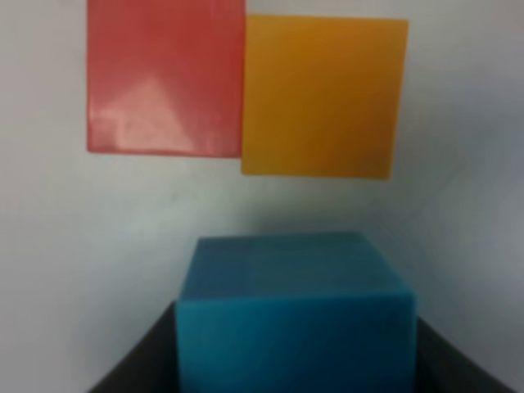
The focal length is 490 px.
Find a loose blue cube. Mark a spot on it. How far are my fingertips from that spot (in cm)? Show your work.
Where the fingertips would meet: at (279, 326), depth ≈ 12.0 cm
Loose blue cube: at (294, 323), depth ≈ 9.5 cm
Forward = object depth - fingertip depth = 9.5 - 12.0 = -2.5 cm
Right of the fingertips ≈ 0.2 cm
Down from the fingertips ≈ -0.7 cm
Straight-line distance = sqrt(forward^2 + right^2 + down^2) = sqrt((-2.5)^2 + 0.2^2 + (-0.7)^2) = 2.6 cm
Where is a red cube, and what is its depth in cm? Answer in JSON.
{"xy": [163, 77], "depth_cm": 12.8}
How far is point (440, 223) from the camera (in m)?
0.172
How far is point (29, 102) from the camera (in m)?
0.164
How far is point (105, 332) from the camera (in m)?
0.169
